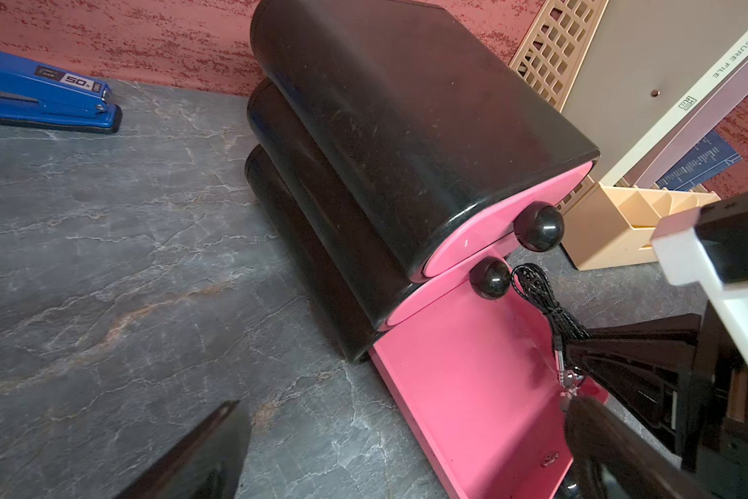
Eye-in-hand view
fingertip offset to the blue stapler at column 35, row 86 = left: 30.7cm, then up: 5.8cm, then forward: 23.1cm
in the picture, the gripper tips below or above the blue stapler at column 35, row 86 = below
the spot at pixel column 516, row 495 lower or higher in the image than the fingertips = lower
